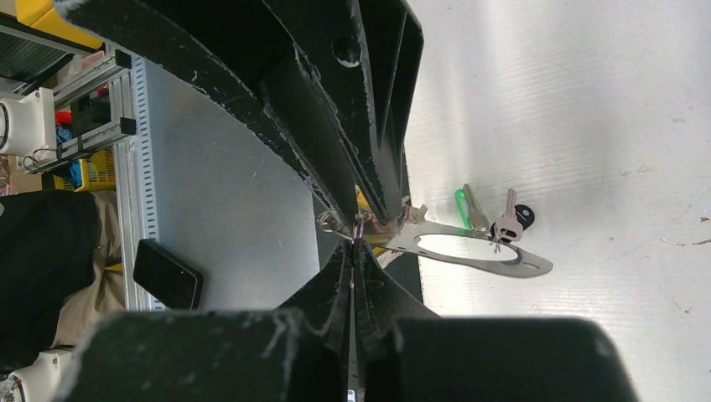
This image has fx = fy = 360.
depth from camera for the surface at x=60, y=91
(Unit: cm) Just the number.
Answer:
75.0
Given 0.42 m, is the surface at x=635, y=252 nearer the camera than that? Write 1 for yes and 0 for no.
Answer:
1
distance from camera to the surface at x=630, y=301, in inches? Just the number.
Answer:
11.6
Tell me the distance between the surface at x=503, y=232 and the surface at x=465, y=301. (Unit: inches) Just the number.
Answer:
3.2
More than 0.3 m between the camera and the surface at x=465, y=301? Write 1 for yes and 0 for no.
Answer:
1
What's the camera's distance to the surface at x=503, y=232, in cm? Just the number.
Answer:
33.7
